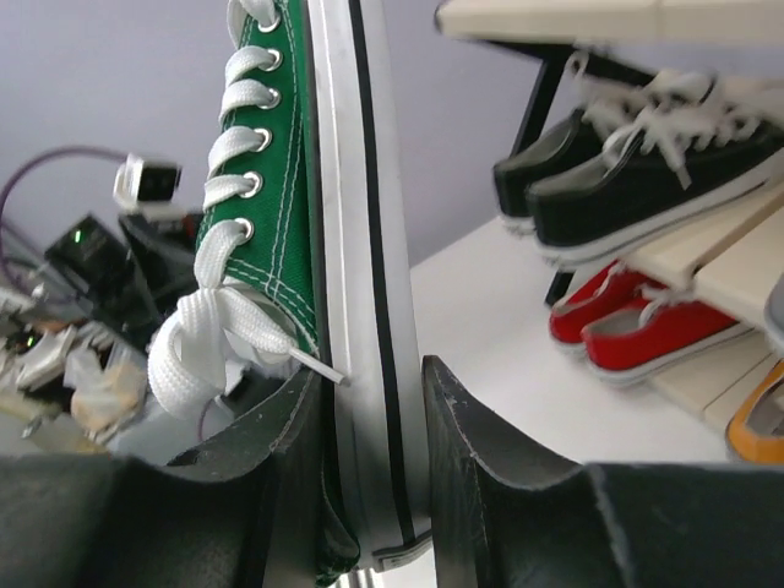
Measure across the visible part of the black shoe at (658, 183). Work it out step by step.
Physical span ≈ 8.9 cm
Opposite edges: (630, 125), (678, 224)
Span in the image = sqrt((678 - 630)^2 + (224 - 125)^2) = 110 px
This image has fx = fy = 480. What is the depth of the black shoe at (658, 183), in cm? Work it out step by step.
Distance = focal length * physical span / span in the image = 480 * 8.9 / 110 = 38.8 cm
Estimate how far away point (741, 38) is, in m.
0.208
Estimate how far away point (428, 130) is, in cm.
83.9
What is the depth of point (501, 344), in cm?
69.8
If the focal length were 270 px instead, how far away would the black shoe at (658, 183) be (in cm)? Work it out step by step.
Distance = focal length * physical span / span in the image = 270 * 8.9 / 110 = 21.8 cm
